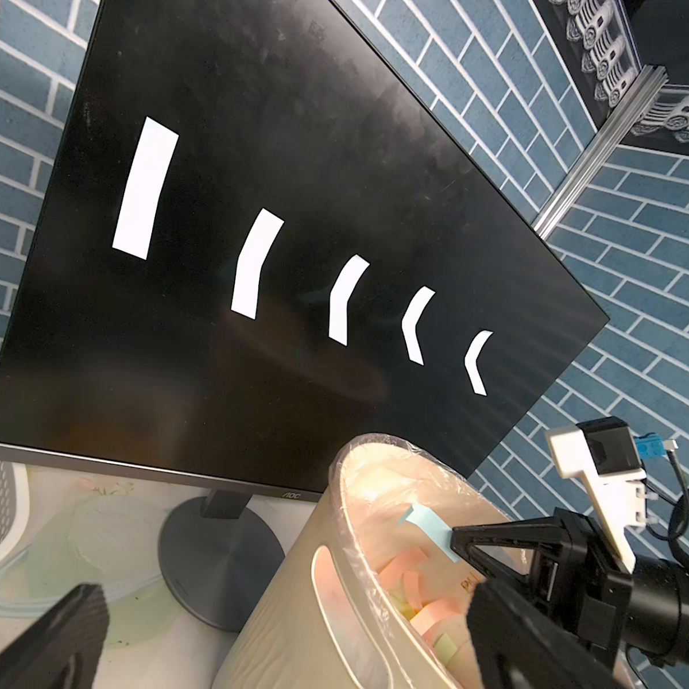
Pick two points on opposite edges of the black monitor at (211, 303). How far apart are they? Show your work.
Physical size ≈ 40.0 cm
Opposite edges: (36, 463), (427, 109)
Size in the image = √((427 − 36)² + (463 − 109)²) = 527 px
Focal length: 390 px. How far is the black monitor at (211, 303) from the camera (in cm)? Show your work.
Distance = focal length × physical size ÷ size in the image = 390 × 40.0 ÷ 527 = 29.6 cm
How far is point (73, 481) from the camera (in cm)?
53.2
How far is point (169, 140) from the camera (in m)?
0.23
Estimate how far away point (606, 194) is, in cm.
75.2
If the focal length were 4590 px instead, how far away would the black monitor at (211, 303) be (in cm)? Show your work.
Distance = focal length × physical size ÷ size in the image = 4590 × 40.0 ÷ 527 = 348.4 cm
